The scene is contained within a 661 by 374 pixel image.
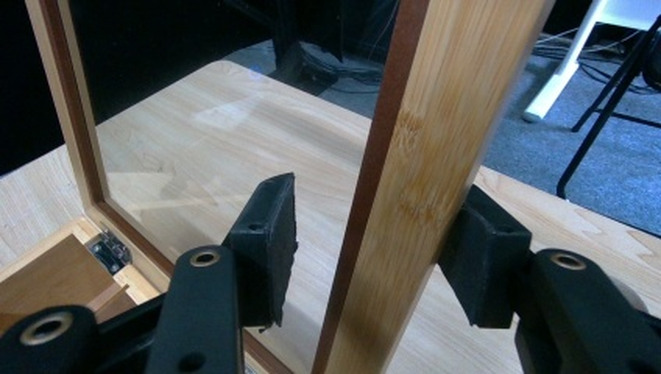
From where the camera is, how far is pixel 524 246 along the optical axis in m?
0.07

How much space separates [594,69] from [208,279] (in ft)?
6.36

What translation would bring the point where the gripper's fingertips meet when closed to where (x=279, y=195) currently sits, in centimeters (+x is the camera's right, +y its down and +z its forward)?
(-2.2, -0.4, -2.3)

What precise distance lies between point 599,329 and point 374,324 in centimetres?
4.8

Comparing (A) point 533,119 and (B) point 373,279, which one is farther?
(A) point 533,119

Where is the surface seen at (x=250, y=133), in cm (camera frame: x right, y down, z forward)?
(-9.7, -6.5, 41.3)

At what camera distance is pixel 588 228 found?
29.2 centimetres

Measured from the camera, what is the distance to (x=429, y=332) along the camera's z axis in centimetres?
24.3

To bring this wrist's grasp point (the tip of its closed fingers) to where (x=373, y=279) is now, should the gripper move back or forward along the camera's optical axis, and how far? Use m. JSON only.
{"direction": "back", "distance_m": 0.031}

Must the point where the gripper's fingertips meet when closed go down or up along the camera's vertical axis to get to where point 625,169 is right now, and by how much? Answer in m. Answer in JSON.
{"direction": "up", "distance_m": 0.064}

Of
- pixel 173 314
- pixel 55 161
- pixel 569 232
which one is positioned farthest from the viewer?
pixel 55 161

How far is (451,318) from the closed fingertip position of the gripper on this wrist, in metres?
0.18

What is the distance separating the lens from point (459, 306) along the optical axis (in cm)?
25.4

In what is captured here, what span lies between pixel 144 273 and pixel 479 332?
229 millimetres

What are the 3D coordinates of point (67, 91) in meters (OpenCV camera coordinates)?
(-0.142, -0.052, 0.182)

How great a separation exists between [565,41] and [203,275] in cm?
203.7

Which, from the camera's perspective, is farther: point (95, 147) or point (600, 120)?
point (600, 120)

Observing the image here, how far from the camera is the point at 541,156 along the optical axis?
46.43 inches

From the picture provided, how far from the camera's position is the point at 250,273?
7.5 centimetres

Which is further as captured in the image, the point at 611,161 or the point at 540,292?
the point at 611,161

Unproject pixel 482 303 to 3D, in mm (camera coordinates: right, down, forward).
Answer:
(34, 26, 75)

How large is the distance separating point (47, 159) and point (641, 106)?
1812mm

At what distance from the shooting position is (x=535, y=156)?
1182 mm

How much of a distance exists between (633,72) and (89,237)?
1.08 meters

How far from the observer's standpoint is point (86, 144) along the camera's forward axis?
20.3cm

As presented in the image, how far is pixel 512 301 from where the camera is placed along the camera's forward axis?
74 mm

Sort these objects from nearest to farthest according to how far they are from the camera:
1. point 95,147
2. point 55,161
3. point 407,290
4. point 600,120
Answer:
point 407,290, point 95,147, point 55,161, point 600,120
